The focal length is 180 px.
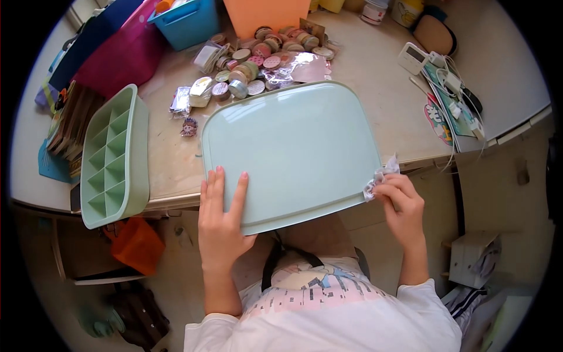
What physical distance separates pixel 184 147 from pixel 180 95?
12.2cm

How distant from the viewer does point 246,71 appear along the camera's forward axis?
29.9cm

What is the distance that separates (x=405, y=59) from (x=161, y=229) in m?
1.458

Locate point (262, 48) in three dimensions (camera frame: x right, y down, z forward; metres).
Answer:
(-0.049, -0.270, 0.303)

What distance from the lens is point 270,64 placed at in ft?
1.007

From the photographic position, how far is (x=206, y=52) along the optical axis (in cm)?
29.6

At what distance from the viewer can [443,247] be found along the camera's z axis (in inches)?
35.93

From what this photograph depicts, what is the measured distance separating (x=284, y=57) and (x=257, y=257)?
498 millimetres

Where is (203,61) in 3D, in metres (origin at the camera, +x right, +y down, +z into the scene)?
(-0.182, -0.255, 0.301)

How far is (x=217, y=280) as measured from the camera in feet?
0.842

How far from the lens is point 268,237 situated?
1.766 feet

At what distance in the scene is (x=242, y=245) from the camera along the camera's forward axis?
0.870ft

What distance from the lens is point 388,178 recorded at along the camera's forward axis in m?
0.279

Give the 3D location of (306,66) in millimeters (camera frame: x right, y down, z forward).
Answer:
(40, -227, 314)

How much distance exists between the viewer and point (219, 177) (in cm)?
27.5
